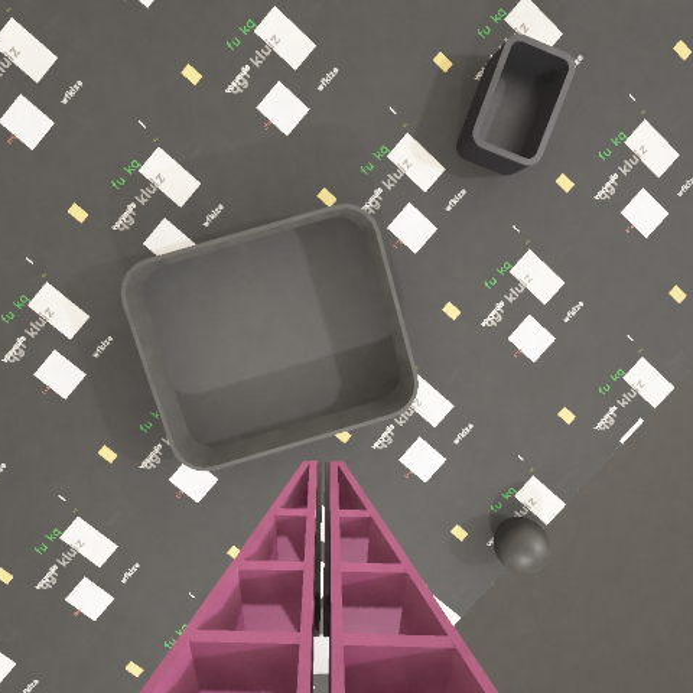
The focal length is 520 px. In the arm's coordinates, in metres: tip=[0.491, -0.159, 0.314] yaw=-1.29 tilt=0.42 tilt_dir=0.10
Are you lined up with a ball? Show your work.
Ball: at (521, 545)
Spot straight below the gripper: (294, 335)
Error right in the picture ≈ 0.206 m
Error up in the picture ≈ -0.185 m
Picture right, in the arm's axes = (cos(yaw), sin(yaw)) = (cos(-1.29), sin(-1.29)) = (0.277, -0.961)
Picture up, in the arm's axes = (-sin(yaw), cos(yaw)) = (0.961, 0.277)
Move = error right × picture right + error up × picture up = 0.206 × (0.277, -0.961) + (-0.185) × (0.961, 0.277) = (-0.121, -0.249) m
Target = tip + move = (0.491, -0.159) + (-0.121, -0.249) = (0.370, -0.408) m
Length of the move = √((-0.121)² + (-0.249)²) = 0.277 m
Lined up (within 0.02 m)? 0.277 ≥ 0.02, so no
